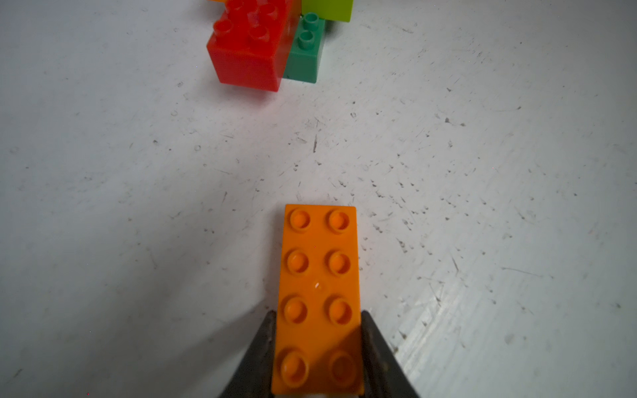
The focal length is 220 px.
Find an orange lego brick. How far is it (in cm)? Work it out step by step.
Position in the image: (317, 346)
Opposite edges: (278, 299), (359, 300)
Span in the image = √((359 - 278)² + (300 - 299)²) = 81 px
True span ≈ 3.1 cm
Distance = focal length × true span / span in the image = 220 × 3.1 / 81 = 8.4 cm
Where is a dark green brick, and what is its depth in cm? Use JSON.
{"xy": [302, 67], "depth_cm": 13.8}
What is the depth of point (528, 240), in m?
0.118
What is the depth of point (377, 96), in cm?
14.7
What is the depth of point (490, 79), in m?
0.158
